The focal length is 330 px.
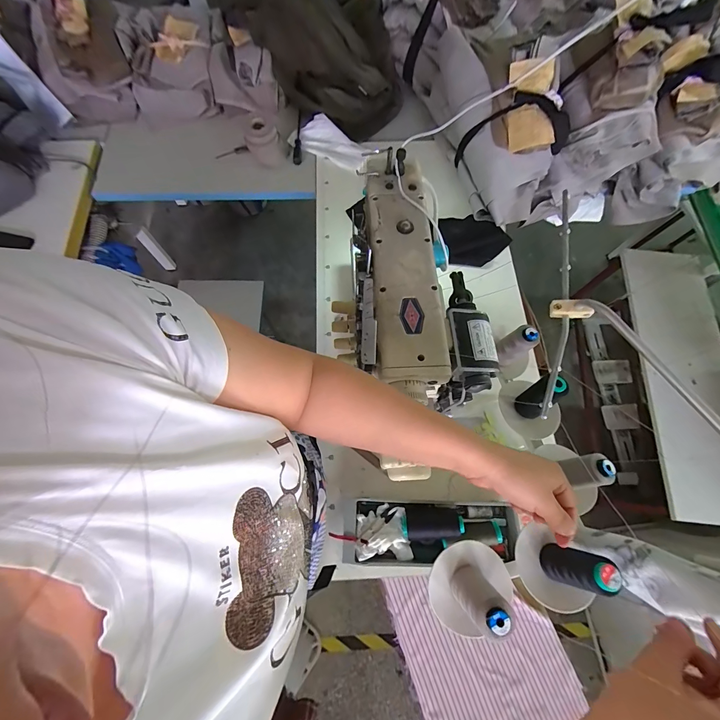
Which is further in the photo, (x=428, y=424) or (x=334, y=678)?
(x=334, y=678)

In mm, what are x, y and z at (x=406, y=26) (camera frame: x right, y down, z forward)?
(144, -1039, 1020)

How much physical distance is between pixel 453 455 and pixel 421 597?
816 mm

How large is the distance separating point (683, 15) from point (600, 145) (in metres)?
0.286

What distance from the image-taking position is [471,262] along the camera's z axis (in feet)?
2.839

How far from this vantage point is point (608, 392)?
1.487 m

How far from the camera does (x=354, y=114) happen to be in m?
1.053

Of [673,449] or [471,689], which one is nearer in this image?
[471,689]

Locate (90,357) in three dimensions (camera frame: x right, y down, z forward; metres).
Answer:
(-0.136, -0.001, 0.165)

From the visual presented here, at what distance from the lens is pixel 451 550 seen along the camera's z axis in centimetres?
48.9

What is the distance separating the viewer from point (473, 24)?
92.8 cm

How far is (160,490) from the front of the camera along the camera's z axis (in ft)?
0.628

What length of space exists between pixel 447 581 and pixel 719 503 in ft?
3.395

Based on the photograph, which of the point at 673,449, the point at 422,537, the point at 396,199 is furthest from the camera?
the point at 673,449

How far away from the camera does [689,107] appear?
0.814 meters

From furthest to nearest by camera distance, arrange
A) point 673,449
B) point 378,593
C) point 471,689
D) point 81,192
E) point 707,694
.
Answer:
point 378,593 → point 673,449 → point 81,192 → point 471,689 → point 707,694

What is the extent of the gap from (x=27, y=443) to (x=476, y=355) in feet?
1.529

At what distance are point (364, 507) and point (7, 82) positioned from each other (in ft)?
4.652

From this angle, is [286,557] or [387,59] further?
[387,59]

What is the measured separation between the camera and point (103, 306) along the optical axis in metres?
0.175

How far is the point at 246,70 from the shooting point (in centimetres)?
99.8

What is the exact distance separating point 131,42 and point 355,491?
139.7 centimetres

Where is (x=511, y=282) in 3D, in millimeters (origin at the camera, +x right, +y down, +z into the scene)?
(374, -191, 808)
